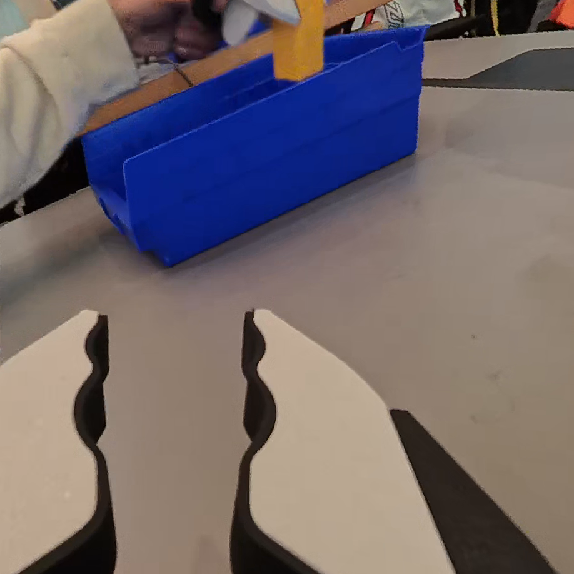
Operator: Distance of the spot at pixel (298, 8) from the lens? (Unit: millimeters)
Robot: The camera is 459 mm from the spot at pixel (298, 8).
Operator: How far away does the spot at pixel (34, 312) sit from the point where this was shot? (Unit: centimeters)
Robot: That's 43.2 cm.
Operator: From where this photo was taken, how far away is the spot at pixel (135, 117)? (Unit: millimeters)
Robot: Somewhere near 579 mm.
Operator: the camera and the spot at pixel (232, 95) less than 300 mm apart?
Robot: No.
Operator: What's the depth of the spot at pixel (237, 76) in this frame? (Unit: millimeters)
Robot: 624 mm, roughly.
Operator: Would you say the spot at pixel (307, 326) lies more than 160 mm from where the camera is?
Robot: Yes.
